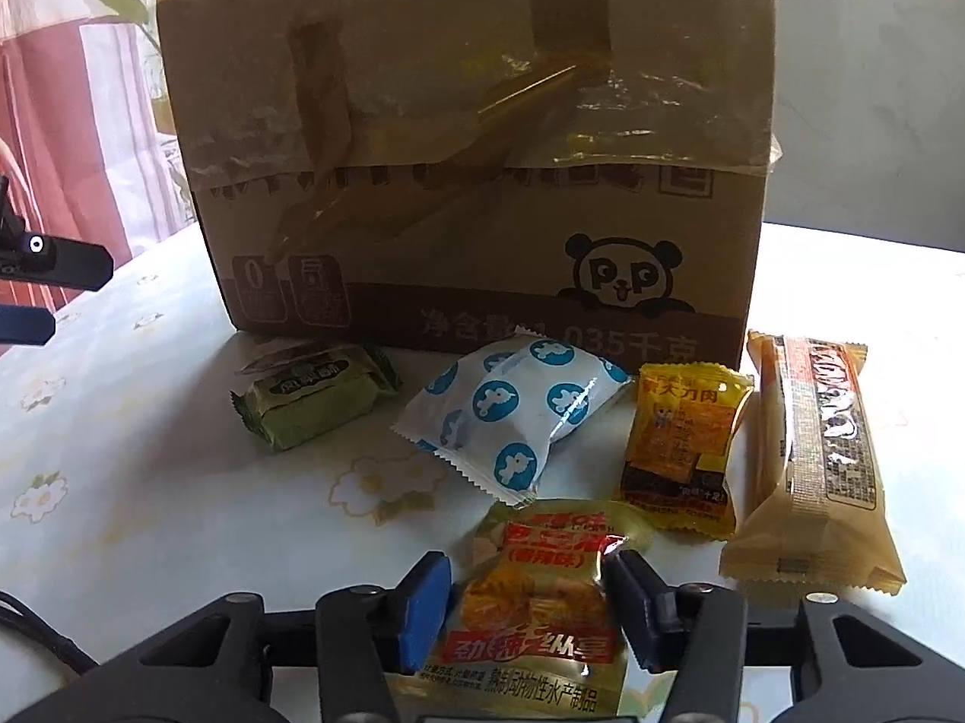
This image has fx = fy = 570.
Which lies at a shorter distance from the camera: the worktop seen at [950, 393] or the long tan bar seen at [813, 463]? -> long tan bar
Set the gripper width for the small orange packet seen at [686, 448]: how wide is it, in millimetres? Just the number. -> 34
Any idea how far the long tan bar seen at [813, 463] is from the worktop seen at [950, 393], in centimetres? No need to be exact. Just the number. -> 14
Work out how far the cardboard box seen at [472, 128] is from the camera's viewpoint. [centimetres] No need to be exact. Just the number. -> 19
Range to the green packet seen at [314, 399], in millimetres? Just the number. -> 229
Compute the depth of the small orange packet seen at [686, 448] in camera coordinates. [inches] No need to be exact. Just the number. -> 7
